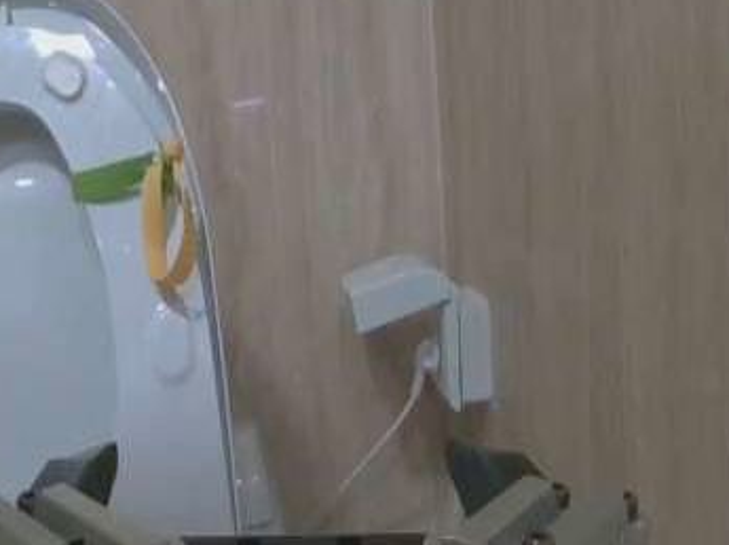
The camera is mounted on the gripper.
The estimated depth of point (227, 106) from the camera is 87.9 cm.
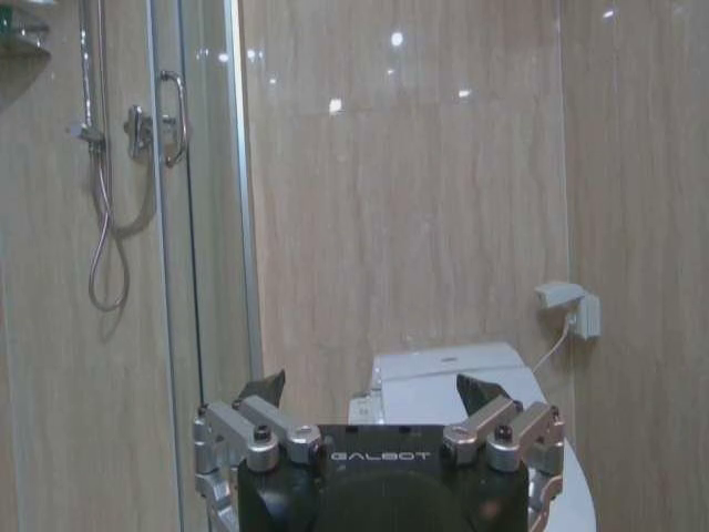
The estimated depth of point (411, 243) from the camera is 122.4 cm.
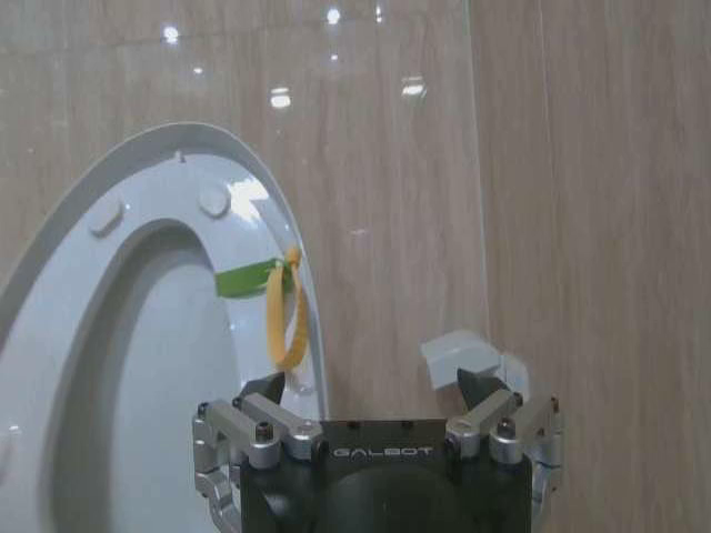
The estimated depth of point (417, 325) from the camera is 71.5 cm.
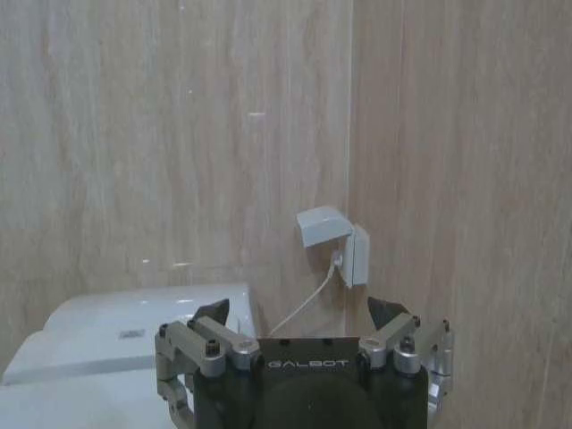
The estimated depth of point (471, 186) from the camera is 37.1 cm.
